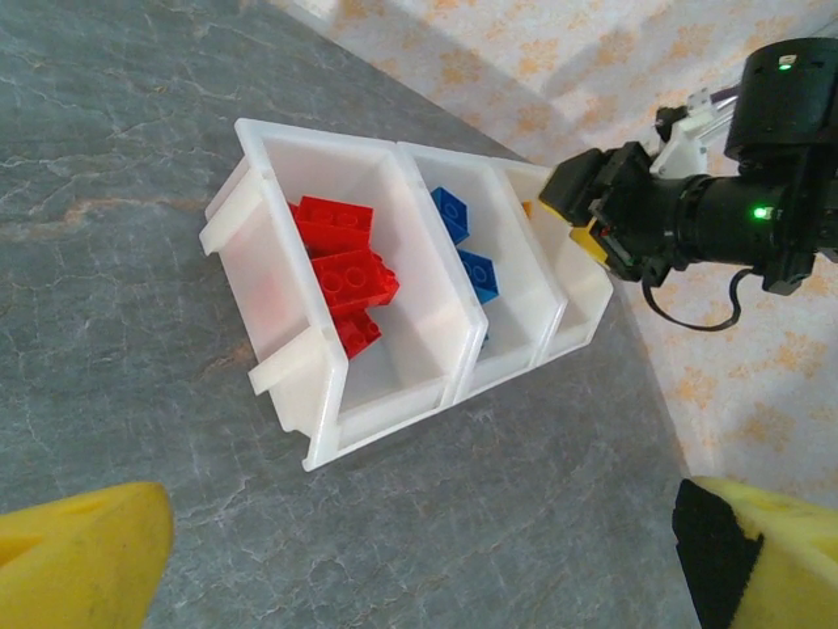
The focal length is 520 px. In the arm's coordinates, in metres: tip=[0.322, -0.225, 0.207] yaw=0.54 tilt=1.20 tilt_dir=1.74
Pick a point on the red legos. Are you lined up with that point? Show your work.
Red legos: at (343, 262)
Going straight down, the gripper lands at: (105, 593)
Offset right in the picture ≈ 0.060 m
Offset up in the picture ≈ 0.175 m
Picture right, in the arm's axes = (cos(yaw), sin(yaw)) = (cos(0.54), sin(0.54)) = (0.858, 0.514)
Picture up, in the arm's axes = (-sin(yaw), cos(yaw)) = (-0.514, 0.858)
Move = offset right * picture right + offset up * picture up = 0.060 * (0.858, 0.514) + 0.175 * (-0.514, 0.858) = (-0.038, 0.181) m
Target = tip + move = (0.322, -0.225) + (-0.038, 0.181) = (0.284, -0.044) m
Distance to move = sqrt((-0.038)^2 + 0.181^2) = 0.185 m
Lined up (within 0.02 m)? 0.185 >= 0.02, so no
